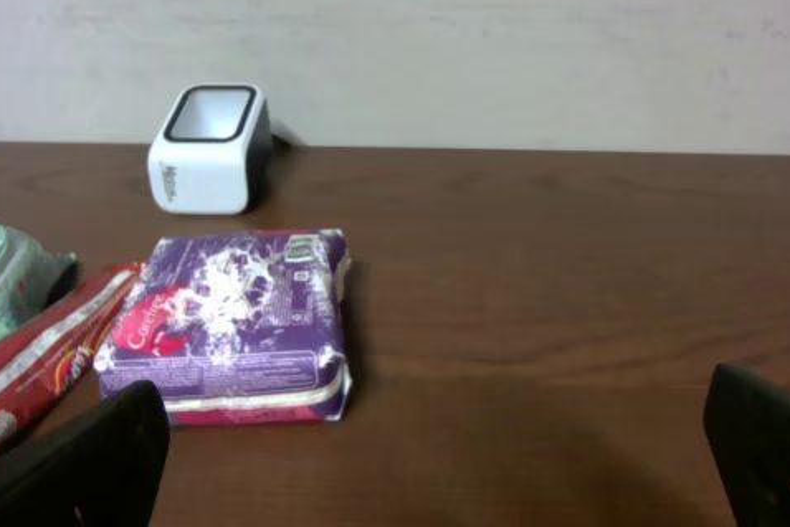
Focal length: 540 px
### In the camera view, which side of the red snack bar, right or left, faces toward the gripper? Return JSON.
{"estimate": "right"}

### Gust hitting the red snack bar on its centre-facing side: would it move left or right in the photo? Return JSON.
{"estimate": "left"}

